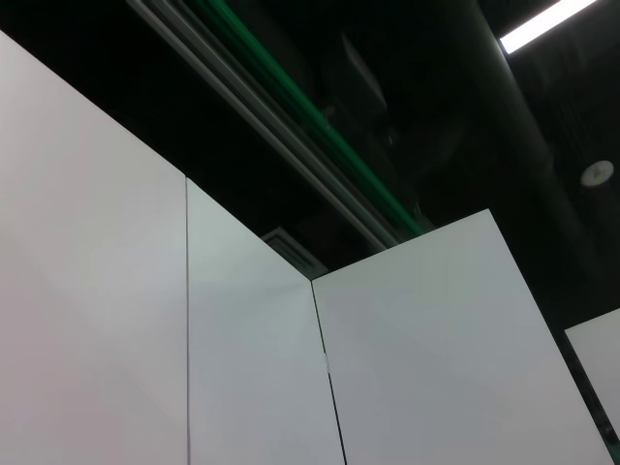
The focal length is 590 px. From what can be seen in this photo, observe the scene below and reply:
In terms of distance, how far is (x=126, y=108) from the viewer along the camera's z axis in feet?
7.396

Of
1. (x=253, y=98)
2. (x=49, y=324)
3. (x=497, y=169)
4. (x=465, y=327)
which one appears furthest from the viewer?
(x=497, y=169)

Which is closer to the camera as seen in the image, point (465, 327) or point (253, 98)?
point (465, 327)

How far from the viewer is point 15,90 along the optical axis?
0.696m

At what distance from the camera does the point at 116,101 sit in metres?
2.224

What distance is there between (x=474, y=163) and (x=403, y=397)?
7.748 feet

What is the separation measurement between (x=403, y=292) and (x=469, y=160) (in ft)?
7.199

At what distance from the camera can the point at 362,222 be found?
2959 millimetres

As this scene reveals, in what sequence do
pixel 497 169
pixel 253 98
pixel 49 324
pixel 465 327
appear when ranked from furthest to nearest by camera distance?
1. pixel 497 169
2. pixel 253 98
3. pixel 465 327
4. pixel 49 324

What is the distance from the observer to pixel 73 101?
78.6 centimetres

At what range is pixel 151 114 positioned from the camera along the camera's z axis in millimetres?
2288

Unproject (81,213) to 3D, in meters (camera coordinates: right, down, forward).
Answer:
(-0.260, -0.025, 0.697)

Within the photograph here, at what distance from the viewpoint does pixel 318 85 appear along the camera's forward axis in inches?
106.54

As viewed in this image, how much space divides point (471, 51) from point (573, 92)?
0.613 metres

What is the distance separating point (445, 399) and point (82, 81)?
1714mm

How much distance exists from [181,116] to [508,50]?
59.73 inches

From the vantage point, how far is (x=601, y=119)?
9.937 feet

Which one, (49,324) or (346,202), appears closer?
(49,324)

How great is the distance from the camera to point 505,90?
112.43 inches

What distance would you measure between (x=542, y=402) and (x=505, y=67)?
2.189 m

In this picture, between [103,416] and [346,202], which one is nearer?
[103,416]

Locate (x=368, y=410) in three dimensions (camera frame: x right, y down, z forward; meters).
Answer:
(0.114, 0.309, 1.044)

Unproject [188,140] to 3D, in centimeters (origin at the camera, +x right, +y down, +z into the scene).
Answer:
(-46.9, -38.4, 240.5)
